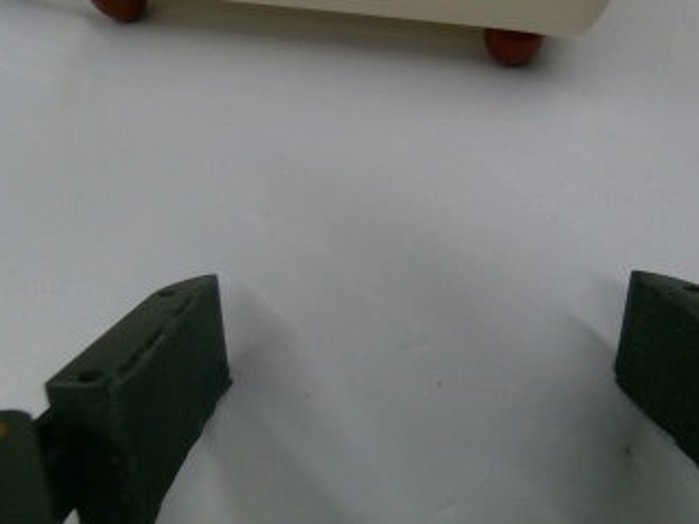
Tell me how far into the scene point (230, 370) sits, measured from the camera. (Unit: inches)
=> 3.9 in.
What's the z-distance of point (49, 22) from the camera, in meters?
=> 0.160 m.
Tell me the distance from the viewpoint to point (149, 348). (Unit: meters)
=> 0.064 m.
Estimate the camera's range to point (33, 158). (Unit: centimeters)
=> 13.0 cm.
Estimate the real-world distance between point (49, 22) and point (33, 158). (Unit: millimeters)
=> 60 mm.
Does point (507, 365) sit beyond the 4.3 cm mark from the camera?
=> Yep.
